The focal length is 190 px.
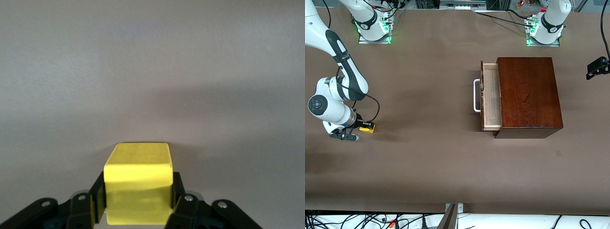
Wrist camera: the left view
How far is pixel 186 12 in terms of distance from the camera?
15.9 cm

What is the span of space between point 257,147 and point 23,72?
0.769ft

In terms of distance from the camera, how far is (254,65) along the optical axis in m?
0.17

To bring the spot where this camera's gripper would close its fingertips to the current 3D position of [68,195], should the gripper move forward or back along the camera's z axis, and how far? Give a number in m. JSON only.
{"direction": "forward", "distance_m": 0.028}

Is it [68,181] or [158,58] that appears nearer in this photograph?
[158,58]

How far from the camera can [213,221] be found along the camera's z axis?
0.334ft

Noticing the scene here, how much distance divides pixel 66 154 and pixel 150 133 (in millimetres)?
88

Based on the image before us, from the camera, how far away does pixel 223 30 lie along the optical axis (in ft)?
0.53

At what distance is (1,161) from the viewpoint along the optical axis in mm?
187

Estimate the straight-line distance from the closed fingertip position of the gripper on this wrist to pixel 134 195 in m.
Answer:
0.03

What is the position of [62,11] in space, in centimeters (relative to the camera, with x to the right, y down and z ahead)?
(-8.1, -9.2, 16.2)

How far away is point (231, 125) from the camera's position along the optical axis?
175 mm

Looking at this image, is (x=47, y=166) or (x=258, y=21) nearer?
(x=258, y=21)

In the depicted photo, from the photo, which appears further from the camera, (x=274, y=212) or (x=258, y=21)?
(x=274, y=212)

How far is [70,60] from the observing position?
16.8cm

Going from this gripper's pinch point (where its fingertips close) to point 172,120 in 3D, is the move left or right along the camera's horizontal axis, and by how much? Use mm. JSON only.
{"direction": "right", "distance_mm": 29}

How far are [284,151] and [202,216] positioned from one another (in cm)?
12.7

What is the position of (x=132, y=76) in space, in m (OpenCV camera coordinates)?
(-0.020, -0.035, 0.170)

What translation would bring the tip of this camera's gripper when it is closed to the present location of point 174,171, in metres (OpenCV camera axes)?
(0.032, -0.004, 0.020)

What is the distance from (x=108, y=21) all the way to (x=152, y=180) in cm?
13.9

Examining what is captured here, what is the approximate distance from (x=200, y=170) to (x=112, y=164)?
0.10 metres

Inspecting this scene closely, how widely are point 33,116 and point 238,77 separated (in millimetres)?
198

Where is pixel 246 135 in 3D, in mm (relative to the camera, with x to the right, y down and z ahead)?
(89, 19, 176)

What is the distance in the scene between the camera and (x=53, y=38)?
16.6cm

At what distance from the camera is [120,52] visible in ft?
0.55
